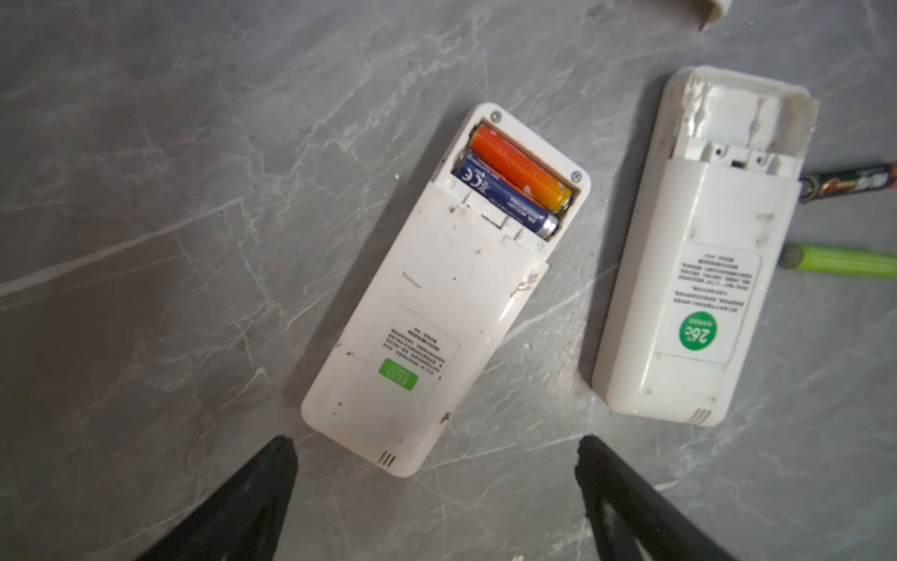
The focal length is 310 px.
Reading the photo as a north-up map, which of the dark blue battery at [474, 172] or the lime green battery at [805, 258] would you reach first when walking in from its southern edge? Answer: the lime green battery
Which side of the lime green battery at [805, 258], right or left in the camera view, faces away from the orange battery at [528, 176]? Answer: right
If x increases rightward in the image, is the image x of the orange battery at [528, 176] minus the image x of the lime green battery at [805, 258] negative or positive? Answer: negative
